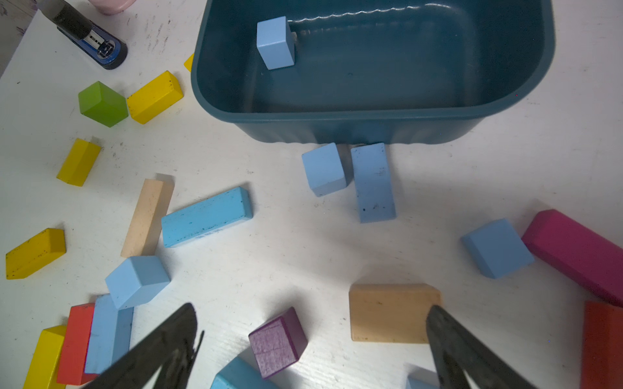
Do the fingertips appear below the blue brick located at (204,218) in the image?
Yes.
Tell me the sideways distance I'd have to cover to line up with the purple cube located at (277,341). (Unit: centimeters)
Left 2.5 cm.
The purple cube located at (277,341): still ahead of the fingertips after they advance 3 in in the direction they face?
No.
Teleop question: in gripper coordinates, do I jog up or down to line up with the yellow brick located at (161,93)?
Up.
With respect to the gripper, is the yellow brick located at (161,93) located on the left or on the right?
Left.
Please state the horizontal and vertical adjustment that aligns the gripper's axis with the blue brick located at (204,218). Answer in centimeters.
Left 10.2 cm; down 2.2 cm.
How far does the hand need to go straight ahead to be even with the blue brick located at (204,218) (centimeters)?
10.9 cm.
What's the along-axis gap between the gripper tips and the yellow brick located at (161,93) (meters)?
0.205 m.
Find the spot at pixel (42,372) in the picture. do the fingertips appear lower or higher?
Higher.
